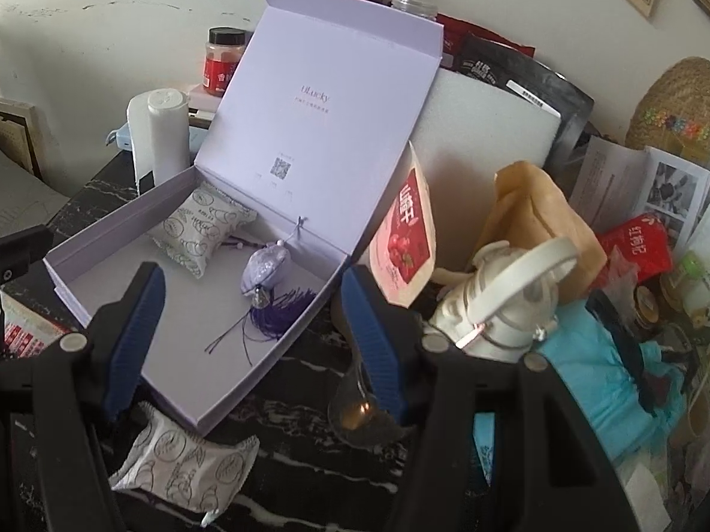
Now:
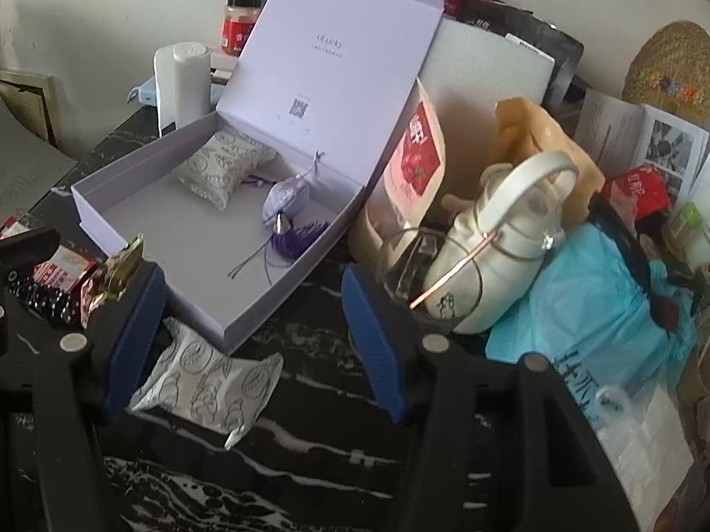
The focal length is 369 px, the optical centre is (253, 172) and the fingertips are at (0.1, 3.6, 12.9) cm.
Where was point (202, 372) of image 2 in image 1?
[176, 460]
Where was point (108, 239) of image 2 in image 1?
[81, 314]
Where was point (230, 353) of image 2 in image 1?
[206, 434]
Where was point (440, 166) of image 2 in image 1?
[430, 257]
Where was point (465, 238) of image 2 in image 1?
[453, 325]
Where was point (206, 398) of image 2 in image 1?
[180, 484]
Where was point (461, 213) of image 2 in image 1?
[449, 294]
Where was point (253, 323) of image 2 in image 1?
[229, 404]
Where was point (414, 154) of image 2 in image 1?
[402, 236]
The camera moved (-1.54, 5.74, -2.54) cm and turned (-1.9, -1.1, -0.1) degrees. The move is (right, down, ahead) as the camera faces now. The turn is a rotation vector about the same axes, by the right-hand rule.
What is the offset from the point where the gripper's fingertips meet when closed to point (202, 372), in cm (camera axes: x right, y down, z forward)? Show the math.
In image 1: (176, 460)
Lens distortion: too large to triangulate
Depth by eye ≈ 23.0 cm
Right of the camera ≈ -3.6 cm
Down from the camera ≈ 14.0 cm
Offset = (right, down, depth) - fingertips = (-3.6, 14.0, 23.0) - (0.1, 3.6, 12.9) = (-3.7, 10.4, 10.1) cm
Between the fingers? no
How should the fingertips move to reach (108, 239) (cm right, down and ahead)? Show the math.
In image 1: (81, 314)
Lens distortion: too large to triangulate
Depth by eye ≈ 33.7 cm
Right of the camera ≈ -14.1 cm
Down from the camera ≈ 6.6 cm
Offset = (right, down, depth) - fingertips = (-14.1, 6.6, 33.7) - (0.1, 3.6, 12.9) = (-14.2, 3.0, 20.8) cm
Between the fingers? no
